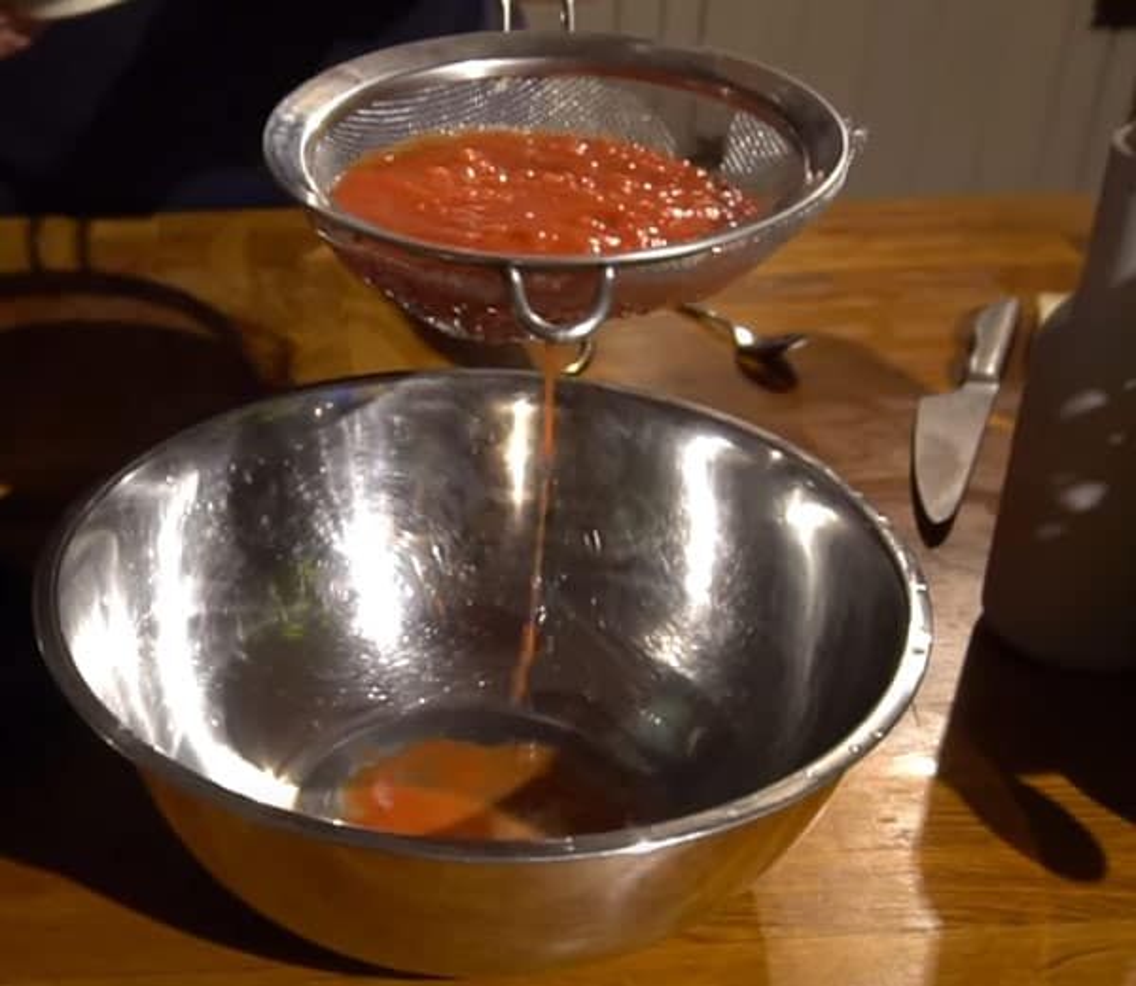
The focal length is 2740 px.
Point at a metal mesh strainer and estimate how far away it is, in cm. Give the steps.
Location: (561, 101)
Opposite edges: (271, 169), (845, 163)
Apparent size = √((845 - 271)² + (169 - 163)²) = 574 px
Physical size ≈ 22.0 cm
Depth = focal length × physical size / apparent size = 2740 × 22.0 / 574 = 105.0 cm
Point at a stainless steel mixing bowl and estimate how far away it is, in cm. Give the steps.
Location: (423, 629)
Opposite edges: (44, 636), (923, 667)
Apparent size = √((923 - 44)² + (667 - 636)²) = 880 px
Physical size ≈ 32.9 cm
Depth = focal length × physical size / apparent size = 2740 × 32.9 / 880 = 102.4 cm
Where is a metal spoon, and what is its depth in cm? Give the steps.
Location: (746, 335)
Opposite edges: (678, 307), (790, 351)
Apparent size = √((790 - 678)² + (351 - 307)²) = 120 px
Physical size ≈ 5.2 cm
Depth = focal length × physical size / apparent size = 2740 × 5.2 / 120 = 118.7 cm
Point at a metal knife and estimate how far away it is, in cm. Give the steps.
Location: (960, 417)
Opposite edges: (924, 515), (1008, 298)
Apparent size = √((1008 - 924)² + (515 - 298)²) = 233 px
Physical size ≈ 9.6 cm
Depth = focal length × physical size / apparent size = 2740 × 9.6 / 233 = 112.9 cm
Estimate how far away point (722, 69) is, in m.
1.073
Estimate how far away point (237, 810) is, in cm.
82.2
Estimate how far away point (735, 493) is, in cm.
103.3
